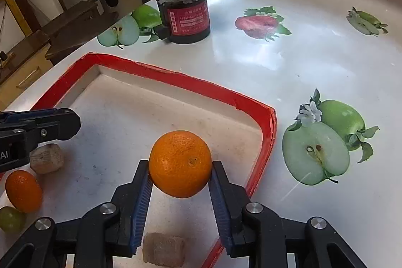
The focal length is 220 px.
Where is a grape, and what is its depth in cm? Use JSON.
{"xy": [10, 217], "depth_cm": 12.6}
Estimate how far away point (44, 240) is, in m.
0.052
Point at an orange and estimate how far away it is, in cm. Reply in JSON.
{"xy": [181, 163], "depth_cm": 10.4}
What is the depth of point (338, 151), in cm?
13.8
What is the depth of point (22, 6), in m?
1.303
